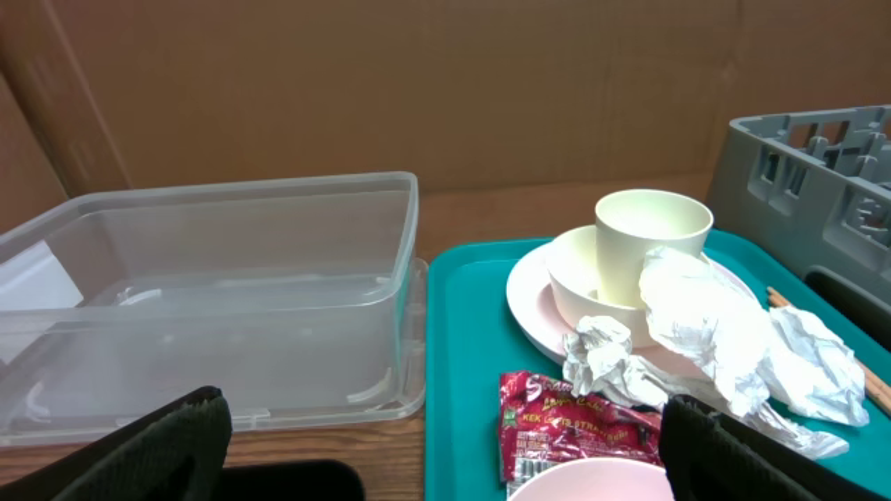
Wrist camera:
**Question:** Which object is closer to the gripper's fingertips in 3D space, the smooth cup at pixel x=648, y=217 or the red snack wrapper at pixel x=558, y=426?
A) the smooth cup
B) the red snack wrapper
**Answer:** B) the red snack wrapper

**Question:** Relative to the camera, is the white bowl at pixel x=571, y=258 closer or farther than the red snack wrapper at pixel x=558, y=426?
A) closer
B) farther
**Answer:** B) farther

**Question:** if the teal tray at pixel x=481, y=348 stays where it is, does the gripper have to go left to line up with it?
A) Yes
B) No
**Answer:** B) No

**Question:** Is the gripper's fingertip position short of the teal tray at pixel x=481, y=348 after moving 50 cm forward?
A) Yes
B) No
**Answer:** B) No

